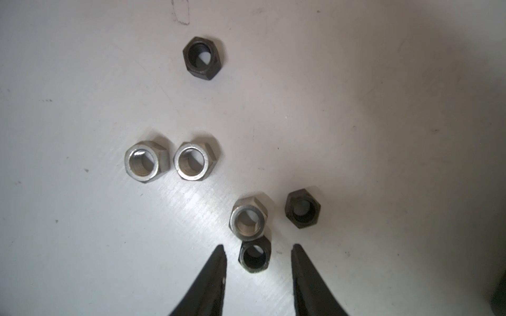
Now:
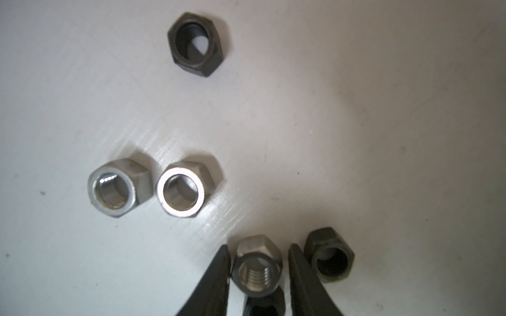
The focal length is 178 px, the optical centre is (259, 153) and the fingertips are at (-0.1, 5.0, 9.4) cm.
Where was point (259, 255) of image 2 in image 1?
[250, 209]
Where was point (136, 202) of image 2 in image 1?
[158, 170]
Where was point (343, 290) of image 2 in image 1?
[315, 238]
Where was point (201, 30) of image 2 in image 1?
[205, 48]
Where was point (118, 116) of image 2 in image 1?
[145, 110]
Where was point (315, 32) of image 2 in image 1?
[286, 47]
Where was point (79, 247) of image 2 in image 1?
[113, 209]
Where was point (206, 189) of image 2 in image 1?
[210, 160]
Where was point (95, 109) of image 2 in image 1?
[128, 106]
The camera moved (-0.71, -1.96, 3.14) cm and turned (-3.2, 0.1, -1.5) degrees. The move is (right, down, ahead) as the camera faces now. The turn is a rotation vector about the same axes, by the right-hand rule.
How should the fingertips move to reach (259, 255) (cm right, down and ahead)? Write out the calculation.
In image 1: (250, 209)
Lens distortion: small
With the camera's turn undone = (250, 209) rotated by (3.2, -0.1, 1.5) degrees = (249, 198)
Disparity in y = 198 - 255 = -57 px
Pixels from centre = 198 - 153 = 45 px
Depth = (focal length * move down - pixels from centre * move ahead) / disparity = (178 * (-1.96) - 45 * 3.14) / (-57) = (-348.88 - 141.3) / (-57) = -490.18 / (-57) = 8.6 cm
Right of the camera: about 0.0 cm
Down from the camera: about 4.6 cm
From the fingertips = (right, down, depth) - fingertips = (0.0, 4.6, 8.6) - (-0.1, 5.0, 9.4) = (0.1, -0.4, -0.8) cm
If I closed now, would that point be between the fingertips? yes
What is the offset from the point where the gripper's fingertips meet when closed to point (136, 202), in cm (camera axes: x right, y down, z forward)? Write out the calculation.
In image 1: (158, 170)
Lens distortion: small
With the camera's turn undone = (158, 170) rotated by (3.2, -0.1, 1.5) degrees = (158, 157)
Disparity in y = 157 - 202 = -45 px
Pixels from centre = 157 - 153 = 4 px
Depth = (focal length * move down - pixels from centre * move ahead) / disparity = (178 * (-1.96) - 4 * 3.14) / (-45) = (-348.88 - 12.56) / (-45) = -361.44 / (-45) = 8.0 cm
Right of the camera = (x - centre x) * depth / focal length = (136 - 259) * 8.0 / 178 = -5.5 cm
Down from the camera = (y - centre y) * depth / focal length = (202 - 153) * 8.0 / 178 = 2.2 cm
From the fingertips = (right, down, depth) - fingertips = (-5.5, 2.2, 8.0) - (-0.1, 5.0, 9.4) = (-5.4, -2.8, -1.4) cm
If I closed now, would that point be between the fingertips? no
